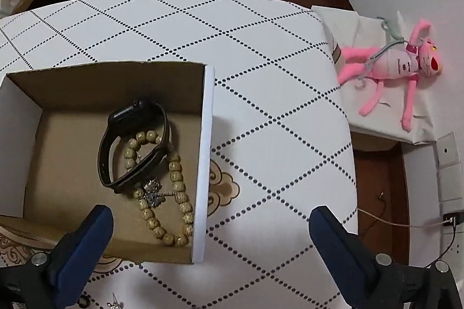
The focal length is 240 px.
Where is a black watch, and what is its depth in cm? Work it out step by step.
Location: (135, 118)
Edges: (120, 193), (148, 99)
Span in the image = √((148 − 120)² + (193 − 99)²) = 98 px
Physical span ≈ 7.4 cm
Distance = focal length × physical span / span in the image = 240 × 7.4 / 98 = 18.1 cm
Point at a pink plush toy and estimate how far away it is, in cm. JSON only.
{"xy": [402, 66], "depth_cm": 46.8}
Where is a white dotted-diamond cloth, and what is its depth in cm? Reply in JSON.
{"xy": [269, 296], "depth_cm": 16.2}
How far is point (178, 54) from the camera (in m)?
0.23
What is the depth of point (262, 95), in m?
0.22
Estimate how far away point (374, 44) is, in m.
0.57
